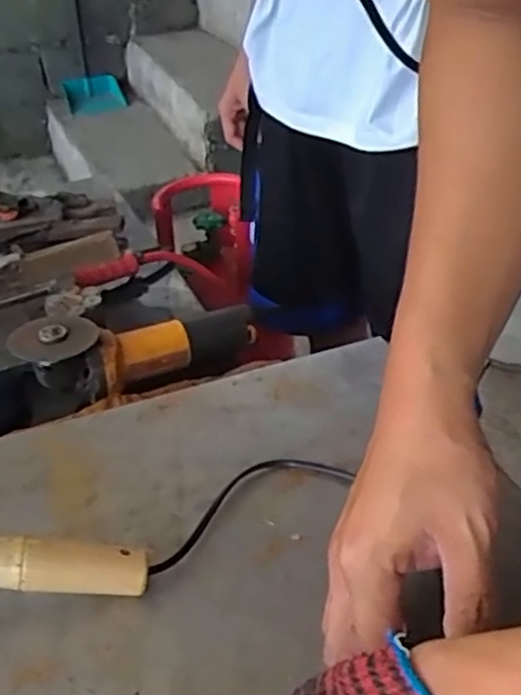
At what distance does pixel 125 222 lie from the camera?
3.992 ft

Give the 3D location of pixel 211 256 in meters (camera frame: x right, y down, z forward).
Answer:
(-0.089, -0.164, 1.346)

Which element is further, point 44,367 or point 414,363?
point 44,367

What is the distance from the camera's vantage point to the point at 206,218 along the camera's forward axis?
4.472ft

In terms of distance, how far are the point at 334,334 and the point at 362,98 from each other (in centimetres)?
37.4

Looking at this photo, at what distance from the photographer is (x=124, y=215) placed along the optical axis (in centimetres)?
122.9

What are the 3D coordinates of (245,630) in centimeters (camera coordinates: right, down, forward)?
(-0.9, 15.7, 40.8)

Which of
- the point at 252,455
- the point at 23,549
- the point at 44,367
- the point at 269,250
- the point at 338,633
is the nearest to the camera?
the point at 338,633

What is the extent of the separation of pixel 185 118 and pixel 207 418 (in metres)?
2.423

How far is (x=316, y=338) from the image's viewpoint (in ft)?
3.687

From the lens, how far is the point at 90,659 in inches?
15.57

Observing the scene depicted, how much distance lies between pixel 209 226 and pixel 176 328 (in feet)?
1.779

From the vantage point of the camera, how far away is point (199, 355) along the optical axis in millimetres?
866

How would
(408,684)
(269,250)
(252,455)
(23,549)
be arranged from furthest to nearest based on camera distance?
(269,250), (252,455), (23,549), (408,684)

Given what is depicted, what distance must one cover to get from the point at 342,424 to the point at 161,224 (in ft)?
2.948

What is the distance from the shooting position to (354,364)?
593 millimetres

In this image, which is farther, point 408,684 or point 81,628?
point 81,628

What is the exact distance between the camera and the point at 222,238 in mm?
1369

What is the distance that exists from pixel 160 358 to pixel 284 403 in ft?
1.019

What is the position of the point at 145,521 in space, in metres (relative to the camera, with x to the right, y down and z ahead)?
(-0.074, 0.112, 0.471)

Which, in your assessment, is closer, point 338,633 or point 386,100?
point 338,633

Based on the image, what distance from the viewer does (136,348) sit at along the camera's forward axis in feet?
2.707

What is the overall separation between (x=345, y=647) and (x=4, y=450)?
299 mm
